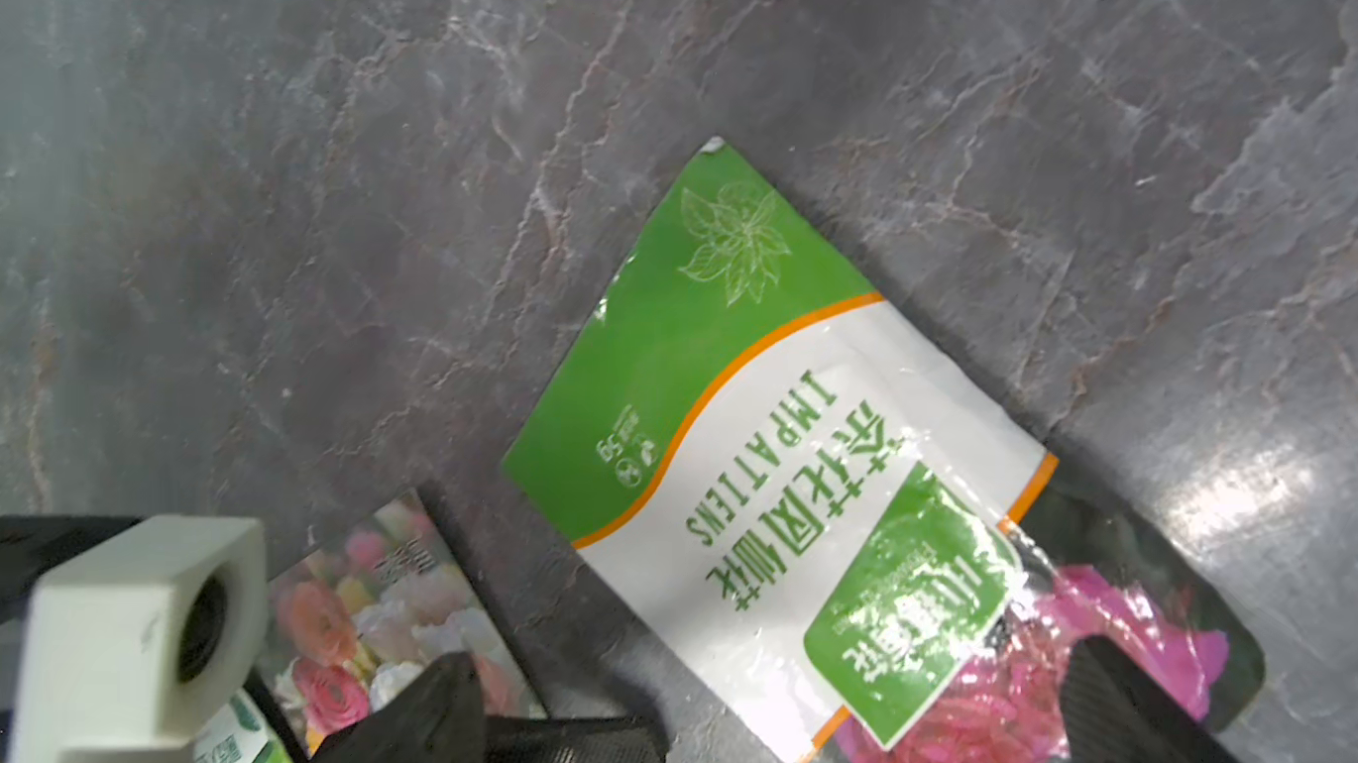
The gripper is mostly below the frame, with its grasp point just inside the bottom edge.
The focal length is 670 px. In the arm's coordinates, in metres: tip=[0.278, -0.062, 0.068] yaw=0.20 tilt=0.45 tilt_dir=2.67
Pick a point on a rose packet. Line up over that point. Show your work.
Rose packet: pixel (858, 550)
Going straight down, the gripper lands at: (861, 526)
Offset right in the image ≈ -0.001 m
Offset up in the image ≈ -0.006 m
Image right, in the arm's axes = (cos(yaw), sin(yaw)) = (cos(0.20), sin(0.20)) = (0.980, 0.199)
Image up, in the arm's axes = (-sin(yaw), cos(yaw)) = (-0.199, 0.980)
Move = offset right · image right + offset up · image up = -0.001 · (0.980, 0.199) + (-0.006) · (-0.199, 0.980) = (0.000, -0.006) m
Target = tip + move = (0.278, -0.062) + (0.000, -0.006) = (0.278, -0.068) m
Distance to move = √(0.000² + (-0.006)²) = 0.006 m
Lined up to begin with (within 0.02 m)? 0.006 < 0.02, so yes
